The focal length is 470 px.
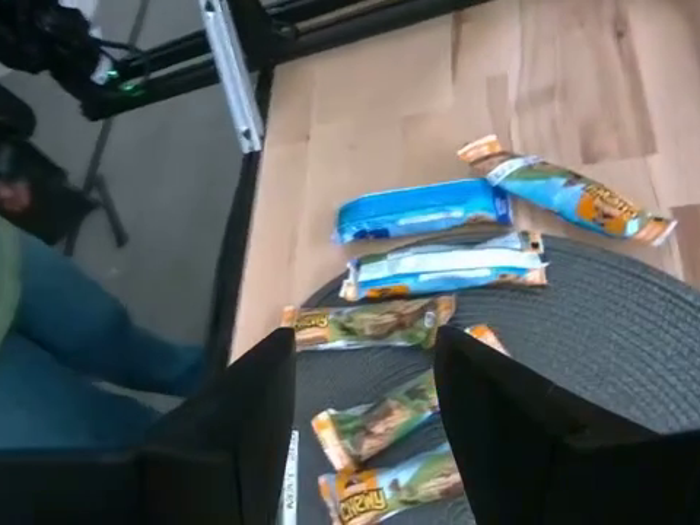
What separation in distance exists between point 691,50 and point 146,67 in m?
0.56

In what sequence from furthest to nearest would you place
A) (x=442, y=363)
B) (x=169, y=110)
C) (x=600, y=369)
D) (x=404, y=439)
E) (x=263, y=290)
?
(x=169, y=110) > (x=263, y=290) > (x=404, y=439) > (x=600, y=369) > (x=442, y=363)

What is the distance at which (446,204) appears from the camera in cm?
34.4

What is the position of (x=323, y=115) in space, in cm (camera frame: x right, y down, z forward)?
(-2.6, -14.0, 45.1)

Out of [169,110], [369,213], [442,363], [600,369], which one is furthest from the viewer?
[169,110]

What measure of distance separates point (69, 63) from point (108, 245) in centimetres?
145.5

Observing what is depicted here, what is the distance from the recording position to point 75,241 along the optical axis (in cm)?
193.1

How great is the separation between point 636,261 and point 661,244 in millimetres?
18

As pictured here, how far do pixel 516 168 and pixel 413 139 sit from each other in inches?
4.06

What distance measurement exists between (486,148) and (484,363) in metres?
0.30

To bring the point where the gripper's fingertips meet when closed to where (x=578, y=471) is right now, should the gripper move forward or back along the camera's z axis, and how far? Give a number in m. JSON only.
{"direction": "back", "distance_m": 0.054}

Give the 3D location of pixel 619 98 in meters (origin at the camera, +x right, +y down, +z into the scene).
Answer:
(0.191, -0.117, 0.345)

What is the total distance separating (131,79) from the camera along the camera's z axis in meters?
0.58

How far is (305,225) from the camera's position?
0.41 metres

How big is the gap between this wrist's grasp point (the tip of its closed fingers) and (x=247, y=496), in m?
0.05

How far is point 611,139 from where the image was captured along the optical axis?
0.34 m

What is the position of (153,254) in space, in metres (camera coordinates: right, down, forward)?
(-0.727, -0.030, 1.706)

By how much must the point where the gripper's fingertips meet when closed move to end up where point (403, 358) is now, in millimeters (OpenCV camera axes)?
(33, 48, 224)

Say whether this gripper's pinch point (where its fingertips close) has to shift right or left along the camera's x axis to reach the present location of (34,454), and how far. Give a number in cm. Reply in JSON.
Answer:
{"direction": "left", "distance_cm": 2.8}

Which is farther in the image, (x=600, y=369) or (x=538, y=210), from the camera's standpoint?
(x=538, y=210)

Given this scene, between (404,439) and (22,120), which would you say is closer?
(404,439)

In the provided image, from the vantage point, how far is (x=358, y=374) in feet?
1.12

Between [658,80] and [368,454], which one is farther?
[658,80]

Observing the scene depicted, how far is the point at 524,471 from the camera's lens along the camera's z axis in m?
0.07

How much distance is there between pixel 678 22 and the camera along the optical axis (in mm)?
349

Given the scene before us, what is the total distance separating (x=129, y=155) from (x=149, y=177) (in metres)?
0.22

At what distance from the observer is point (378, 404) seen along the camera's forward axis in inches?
12.06
